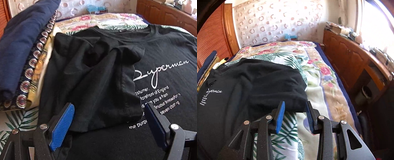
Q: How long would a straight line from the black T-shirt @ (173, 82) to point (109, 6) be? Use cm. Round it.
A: Roughly 199cm
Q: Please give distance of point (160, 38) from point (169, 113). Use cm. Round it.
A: Roughly 21cm
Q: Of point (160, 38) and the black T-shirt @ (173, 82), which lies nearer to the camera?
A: The black T-shirt @ (173, 82)
